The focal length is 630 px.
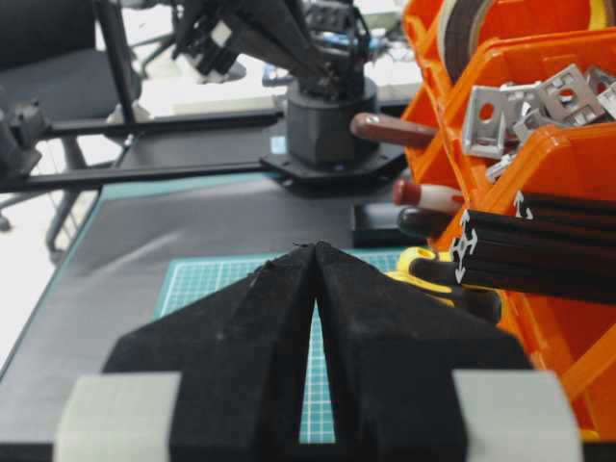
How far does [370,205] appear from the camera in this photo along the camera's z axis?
0.681 m

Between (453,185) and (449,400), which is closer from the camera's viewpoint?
(449,400)

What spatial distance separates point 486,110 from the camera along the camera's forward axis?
0.315 metres

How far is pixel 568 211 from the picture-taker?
0.741ft

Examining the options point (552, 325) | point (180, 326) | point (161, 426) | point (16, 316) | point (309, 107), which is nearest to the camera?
point (161, 426)

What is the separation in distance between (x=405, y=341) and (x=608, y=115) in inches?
9.46

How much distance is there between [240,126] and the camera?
2.956ft

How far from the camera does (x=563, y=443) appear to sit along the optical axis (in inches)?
2.43

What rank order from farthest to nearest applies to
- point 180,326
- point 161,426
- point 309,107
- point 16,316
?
point 309,107 → point 16,316 → point 180,326 → point 161,426

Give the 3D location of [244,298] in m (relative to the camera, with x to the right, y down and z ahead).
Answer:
(-0.010, 0.009, 0.101)

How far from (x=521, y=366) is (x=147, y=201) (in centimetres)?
70.6

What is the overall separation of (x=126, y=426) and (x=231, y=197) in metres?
0.680

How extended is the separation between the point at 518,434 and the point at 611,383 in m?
0.128

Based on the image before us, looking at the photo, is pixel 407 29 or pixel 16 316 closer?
pixel 407 29

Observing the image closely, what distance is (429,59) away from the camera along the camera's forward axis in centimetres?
41.4

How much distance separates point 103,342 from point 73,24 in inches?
62.81

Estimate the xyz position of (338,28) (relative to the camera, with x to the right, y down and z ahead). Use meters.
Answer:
(0.036, -0.223, 0.660)

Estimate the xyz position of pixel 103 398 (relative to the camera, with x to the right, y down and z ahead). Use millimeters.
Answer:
(-22, 17, 67)

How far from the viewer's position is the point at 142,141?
875 mm

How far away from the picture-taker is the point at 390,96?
107.3cm

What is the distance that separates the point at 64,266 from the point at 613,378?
1.935ft

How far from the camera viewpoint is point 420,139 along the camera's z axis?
496 millimetres

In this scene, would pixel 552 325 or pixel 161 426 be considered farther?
pixel 552 325
